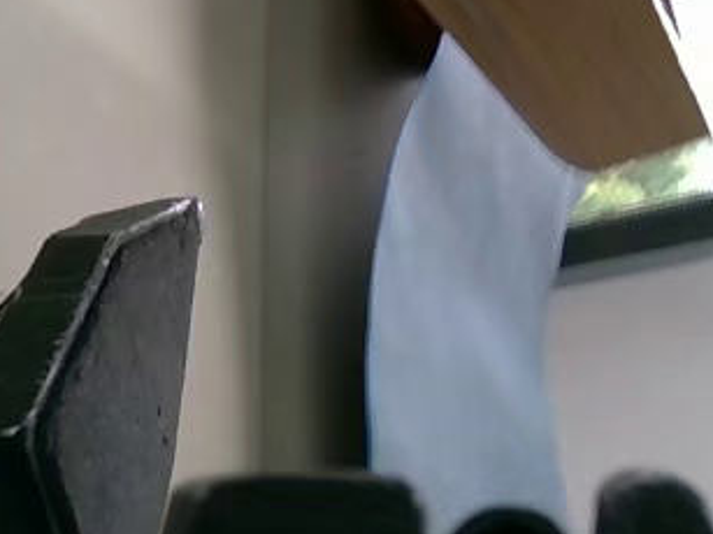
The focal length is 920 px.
<question>Let me know the depth of the surface at x=70, y=465. Round it. Say it as you would aloud.</question>
<answer>Six centimetres</answer>
<question>How far off is the surface at x=84, y=247 from the surface at x=103, y=507? Round it. Say it as you would aloud.</question>
<answer>Two centimetres</answer>
<question>Guess how far the surface at x=61, y=412 is from the lens. Round it. Say it as you would aloud.</question>
<answer>Six centimetres</answer>
<question>What distance separates the surface at x=103, y=507 from the camera? Round it. Say it as you would aloud.</question>
<answer>Seven centimetres</answer>
<question>Please report the distance between the lens and the surface at x=196, y=212. Round it. Say it as you would aloud.</question>
<answer>Eleven centimetres</answer>
<question>Tell me the distance from the camera to the surface at x=289, y=488. Round it. Say it as you would aloud.</question>
<answer>Five centimetres</answer>
<question>The surface at x=84, y=395 is how far from the camera? Round it. Say it as you would aloud.</question>
<answer>Seven centimetres</answer>
